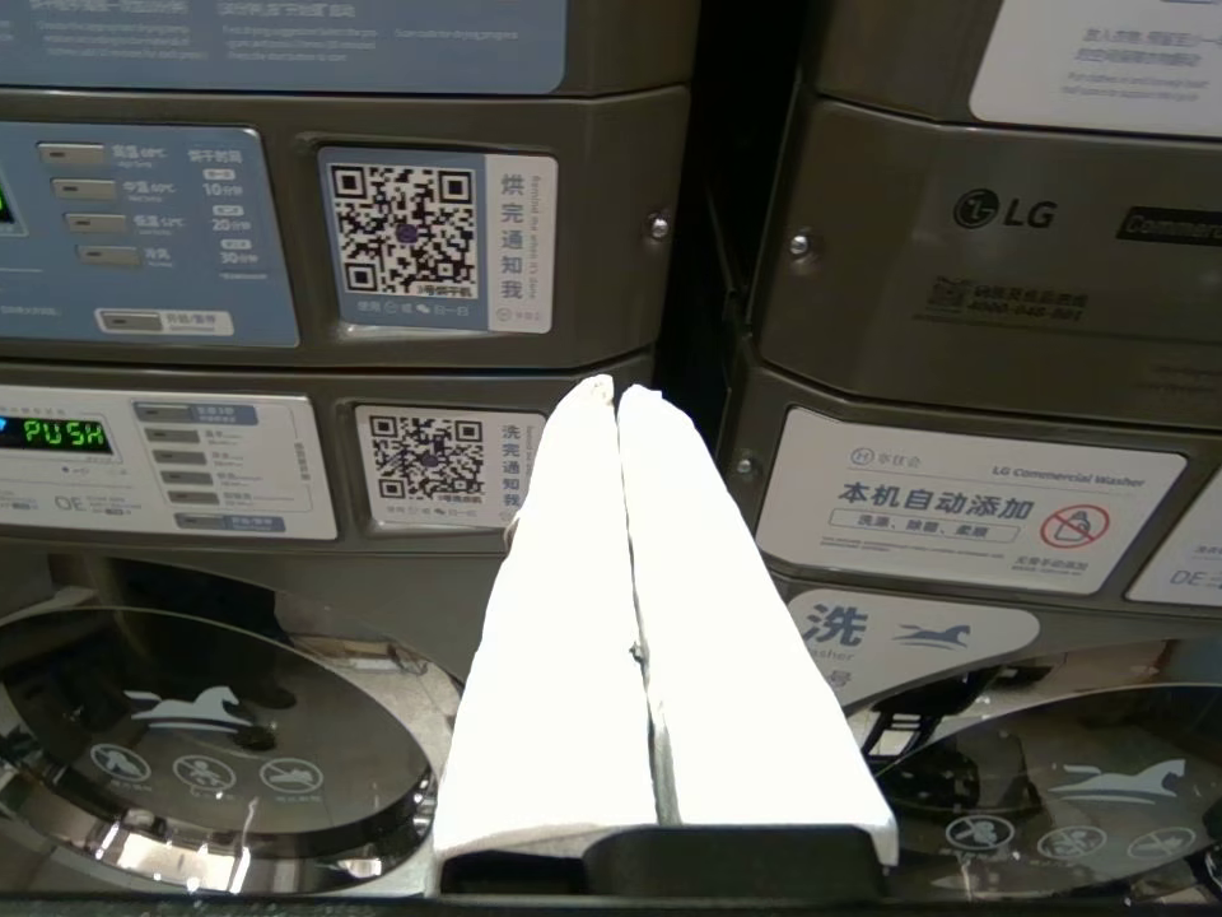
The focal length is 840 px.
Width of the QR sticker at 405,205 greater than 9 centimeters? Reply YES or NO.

NO.

